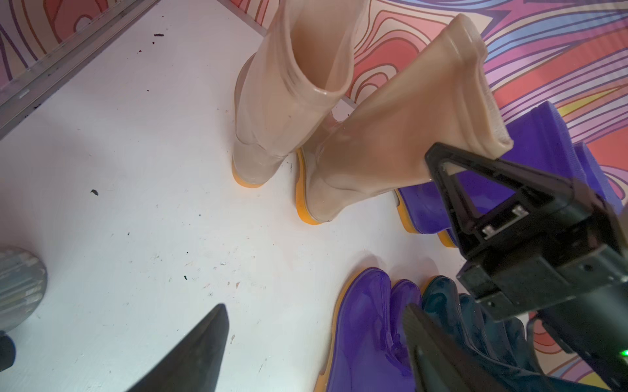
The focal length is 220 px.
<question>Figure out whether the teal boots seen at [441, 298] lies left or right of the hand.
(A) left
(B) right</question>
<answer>B</answer>
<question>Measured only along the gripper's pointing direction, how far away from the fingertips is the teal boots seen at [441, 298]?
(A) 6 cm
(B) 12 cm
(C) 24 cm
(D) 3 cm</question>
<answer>C</answer>
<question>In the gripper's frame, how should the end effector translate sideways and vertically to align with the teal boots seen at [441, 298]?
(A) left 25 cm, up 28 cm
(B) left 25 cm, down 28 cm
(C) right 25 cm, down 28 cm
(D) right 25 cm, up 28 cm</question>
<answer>C</answer>
